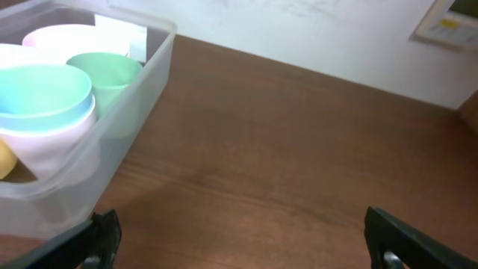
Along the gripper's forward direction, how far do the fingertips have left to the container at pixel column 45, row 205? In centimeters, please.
About 6 centimeters, forward only.
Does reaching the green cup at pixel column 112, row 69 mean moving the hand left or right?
Confirmed: left.
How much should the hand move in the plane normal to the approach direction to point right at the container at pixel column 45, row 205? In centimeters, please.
Move the gripper 13 centimeters left and 4 centimeters down.
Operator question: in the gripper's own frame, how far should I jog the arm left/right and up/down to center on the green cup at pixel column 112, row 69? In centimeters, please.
To center the green cup at pixel column 112, row 69 on the tool axis, the gripper moves 15 centimeters left and 2 centimeters up.
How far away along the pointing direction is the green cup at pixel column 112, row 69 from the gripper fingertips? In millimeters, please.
220 millimeters along the approach axis.
